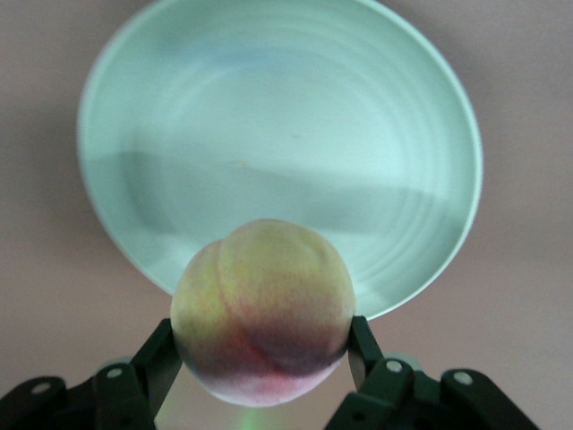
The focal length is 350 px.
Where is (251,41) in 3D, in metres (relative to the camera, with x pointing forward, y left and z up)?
(0.172, 0.019, 0.087)

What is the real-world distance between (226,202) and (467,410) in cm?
17.4

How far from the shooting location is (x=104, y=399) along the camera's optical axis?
0.10 m

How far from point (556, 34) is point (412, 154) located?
3.17 inches

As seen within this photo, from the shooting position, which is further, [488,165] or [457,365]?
[457,365]

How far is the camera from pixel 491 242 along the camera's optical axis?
22.1cm

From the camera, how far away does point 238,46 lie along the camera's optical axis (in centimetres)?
17.4

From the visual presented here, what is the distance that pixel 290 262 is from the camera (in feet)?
0.44

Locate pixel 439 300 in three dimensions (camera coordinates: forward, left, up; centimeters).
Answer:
(25.2, -11.0, -6.2)

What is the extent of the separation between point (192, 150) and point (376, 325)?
0.628 feet

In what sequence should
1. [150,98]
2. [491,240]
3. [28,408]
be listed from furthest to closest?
[491,240]
[150,98]
[28,408]

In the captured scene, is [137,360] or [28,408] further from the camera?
[137,360]

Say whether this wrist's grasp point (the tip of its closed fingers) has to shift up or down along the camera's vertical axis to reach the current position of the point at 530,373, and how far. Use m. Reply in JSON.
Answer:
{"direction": "down", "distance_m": 0.069}

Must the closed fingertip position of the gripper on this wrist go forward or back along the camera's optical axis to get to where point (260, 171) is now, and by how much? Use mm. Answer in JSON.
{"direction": "forward", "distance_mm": 49}

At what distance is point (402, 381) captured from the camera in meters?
0.11

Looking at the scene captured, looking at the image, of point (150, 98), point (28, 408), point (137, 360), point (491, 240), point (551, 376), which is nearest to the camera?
point (28, 408)

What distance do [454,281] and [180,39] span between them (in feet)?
0.75

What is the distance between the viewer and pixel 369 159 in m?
0.20

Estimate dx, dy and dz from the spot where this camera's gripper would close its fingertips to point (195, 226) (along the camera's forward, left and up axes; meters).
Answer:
(0.078, 0.054, 0.053)

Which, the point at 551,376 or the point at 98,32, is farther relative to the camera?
the point at 551,376

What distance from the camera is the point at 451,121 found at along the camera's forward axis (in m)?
0.17

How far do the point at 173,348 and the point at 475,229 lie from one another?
188 millimetres

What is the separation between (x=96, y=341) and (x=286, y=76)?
1.028ft

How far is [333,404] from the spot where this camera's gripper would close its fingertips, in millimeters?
228

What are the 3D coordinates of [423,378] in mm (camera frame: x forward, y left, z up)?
(112, -44, -53)

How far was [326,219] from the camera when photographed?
22.5cm

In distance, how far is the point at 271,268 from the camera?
13.3 cm
